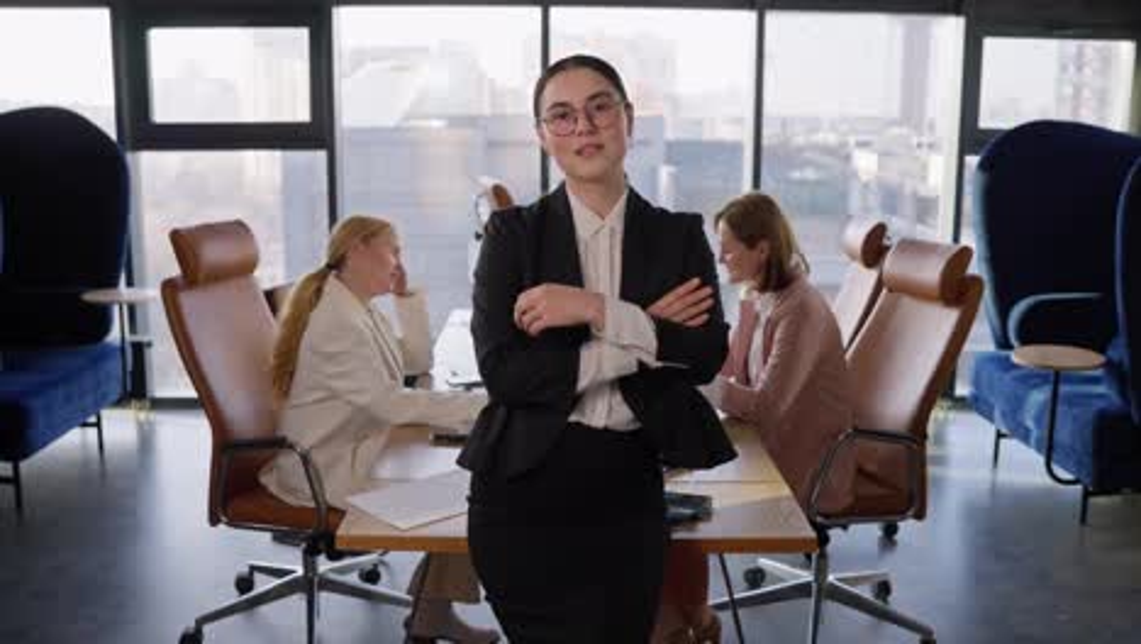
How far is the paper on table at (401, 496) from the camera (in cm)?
224.6
